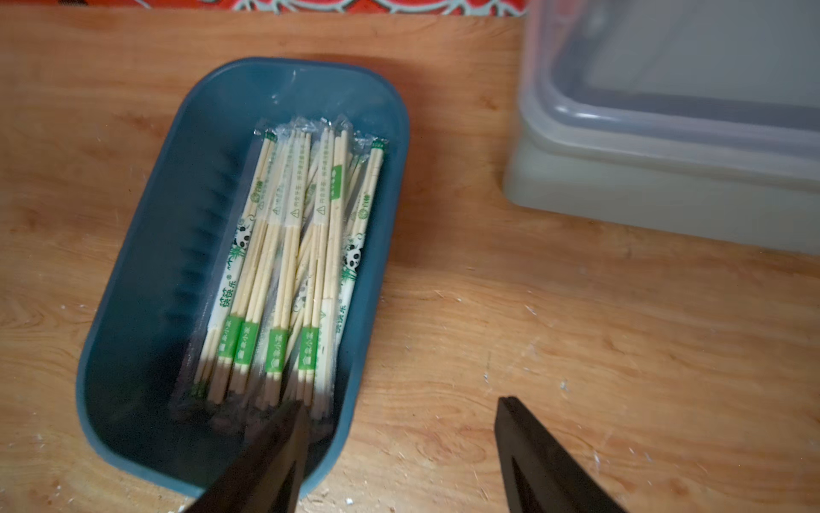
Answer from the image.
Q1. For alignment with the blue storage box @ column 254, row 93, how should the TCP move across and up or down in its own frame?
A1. 126 millimeters to the left and 90 millimeters up

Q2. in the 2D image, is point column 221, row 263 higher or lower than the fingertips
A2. higher

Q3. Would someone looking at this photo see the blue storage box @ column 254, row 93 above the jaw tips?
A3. yes

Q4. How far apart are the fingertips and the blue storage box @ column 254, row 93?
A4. roughly 259 millimeters

